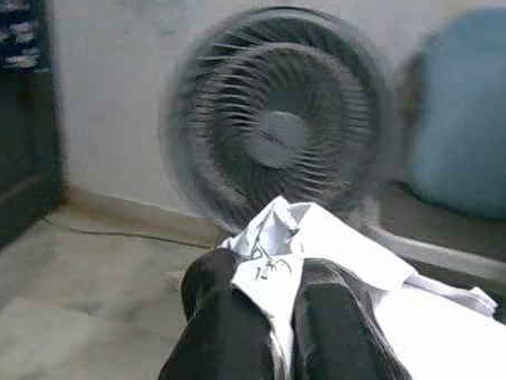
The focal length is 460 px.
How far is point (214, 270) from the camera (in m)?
0.080
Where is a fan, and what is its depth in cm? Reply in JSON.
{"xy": [278, 109], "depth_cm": 50.3}
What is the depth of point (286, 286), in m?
0.074
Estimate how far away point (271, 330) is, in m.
0.066
